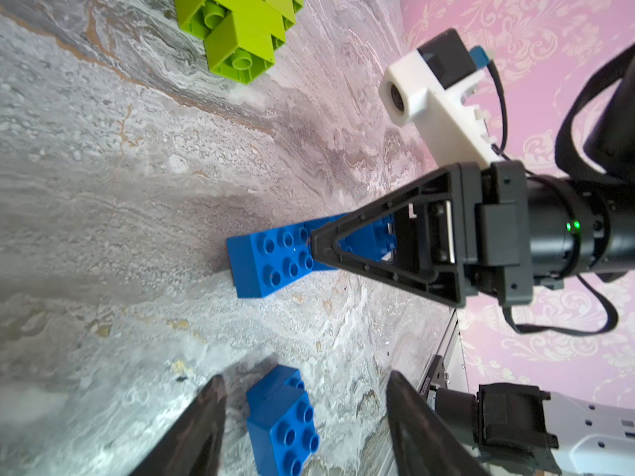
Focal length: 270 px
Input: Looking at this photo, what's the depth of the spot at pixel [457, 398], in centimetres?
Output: 40.4cm.
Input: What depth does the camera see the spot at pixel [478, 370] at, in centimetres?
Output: That's 68.4cm.
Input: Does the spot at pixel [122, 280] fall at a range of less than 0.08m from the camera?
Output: Nope.
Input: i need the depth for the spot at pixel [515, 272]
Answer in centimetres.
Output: 12.6cm or so.
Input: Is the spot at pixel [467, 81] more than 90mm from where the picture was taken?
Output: Yep.
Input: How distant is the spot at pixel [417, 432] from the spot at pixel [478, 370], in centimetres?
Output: It's about 76.5cm.
